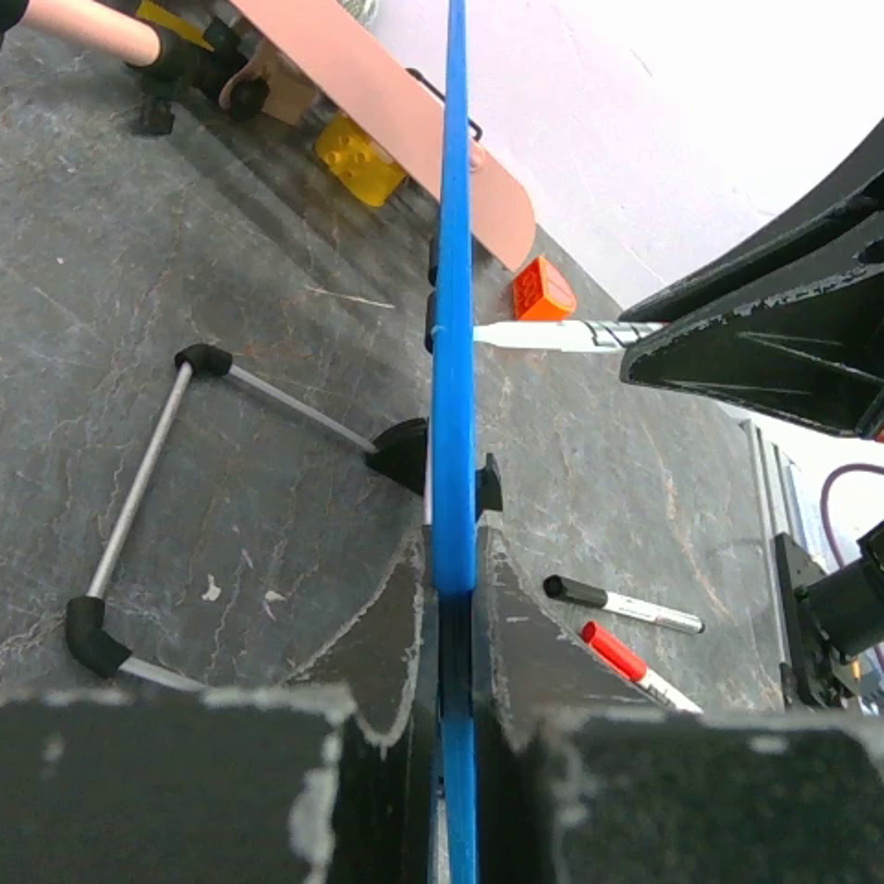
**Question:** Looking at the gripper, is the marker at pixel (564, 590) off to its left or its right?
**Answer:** right

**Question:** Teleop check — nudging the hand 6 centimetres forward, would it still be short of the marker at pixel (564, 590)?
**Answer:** yep

